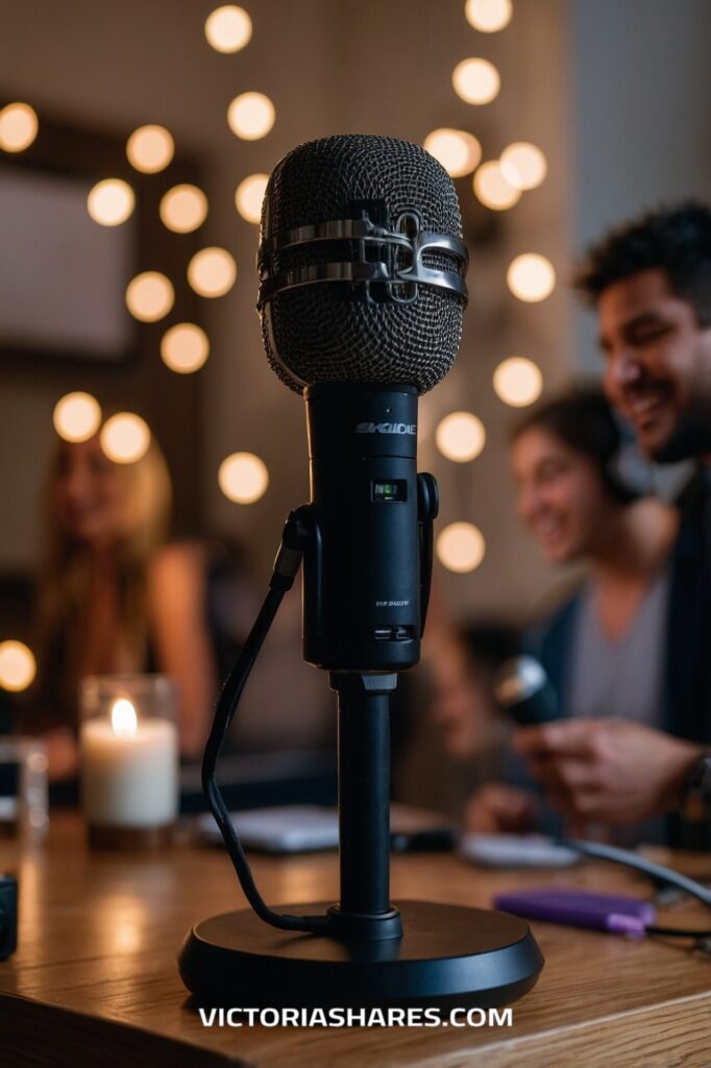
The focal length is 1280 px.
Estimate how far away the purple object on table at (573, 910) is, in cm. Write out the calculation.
Edges: (493, 899), (654, 919)
Actual size across the view ≈ 10.2 cm
Size in pixels = sqrt((654 - 493)^2 + (919 - 899)^2) = 162 px
Depth = focal length * actual size / size in pixels = 1280 * 10.2 / 162 = 80.6 cm
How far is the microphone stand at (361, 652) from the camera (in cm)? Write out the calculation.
Edges: (361, 387), (357, 1007)
Actual size across the view ≈ 29.0 cm
Size in pixels = sqrt((361 - 357)^2 + (1007 - 387)^2) = 620 px
Depth = focal length * actual size / size in pixels = 1280 * 29.0 / 620 = 59.9 cm
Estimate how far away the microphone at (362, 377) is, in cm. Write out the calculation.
Edges: (362, 133), (362, 674)
Actual size across the view ≈ 25.0 cm
Size in pixels = 674 - 133 = 541 px
Depth = focal length * actual size / size in pixels = 1280 * 25.0 / 541 = 59.1 cm
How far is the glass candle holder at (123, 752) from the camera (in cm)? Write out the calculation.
Edges: (124, 676), (131, 846)
Actual size across the view ≈ 16.3 cm
Size in pixels = sqrt((131 - 124)^2 + (846 - 676)^2) = 170 px
Depth = focal length * actual size / size in pixels = 1280 * 16.3 / 170 = 122.7 cm
